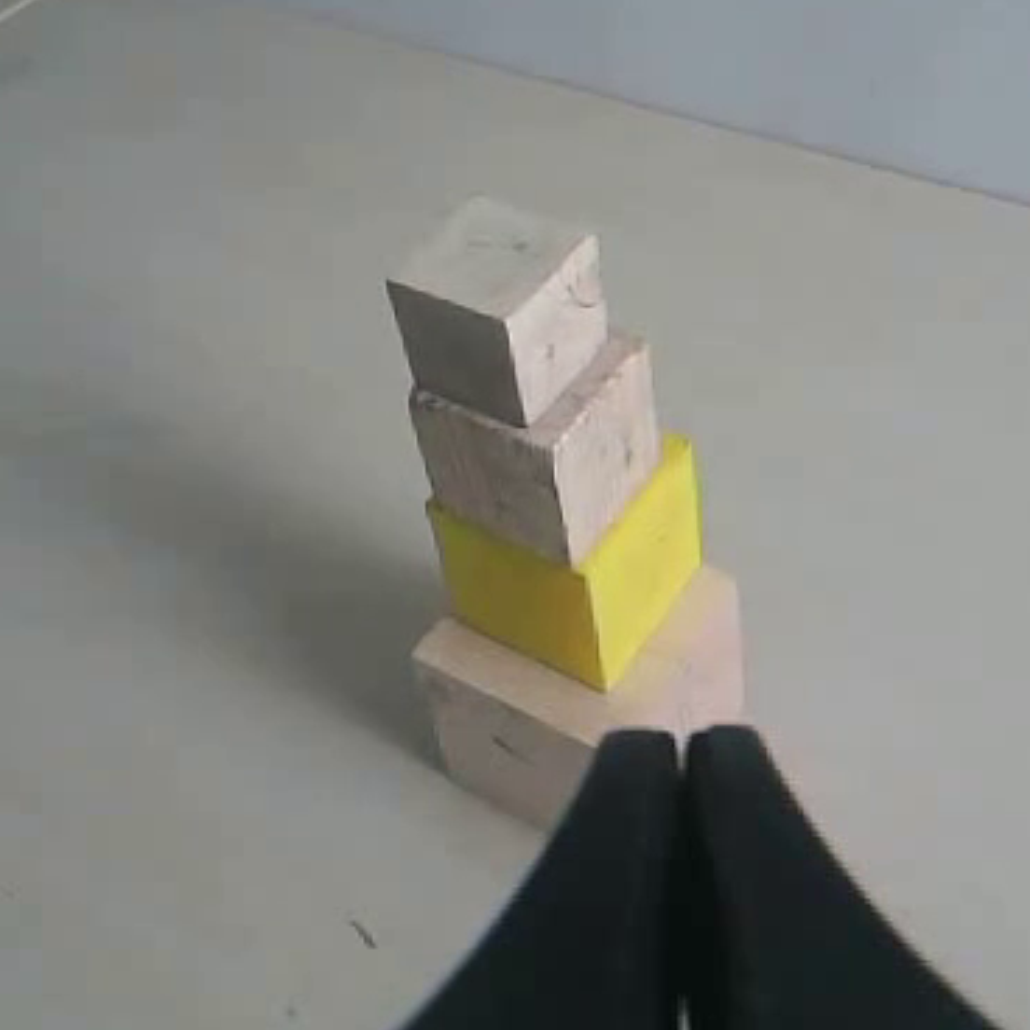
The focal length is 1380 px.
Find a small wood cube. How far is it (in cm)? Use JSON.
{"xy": [496, 303], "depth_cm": 34.1}
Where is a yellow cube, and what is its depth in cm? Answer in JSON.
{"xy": [591, 614], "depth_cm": 40.7}
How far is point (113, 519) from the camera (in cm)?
62.9
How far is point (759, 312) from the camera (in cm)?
69.3
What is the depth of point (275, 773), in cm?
52.7
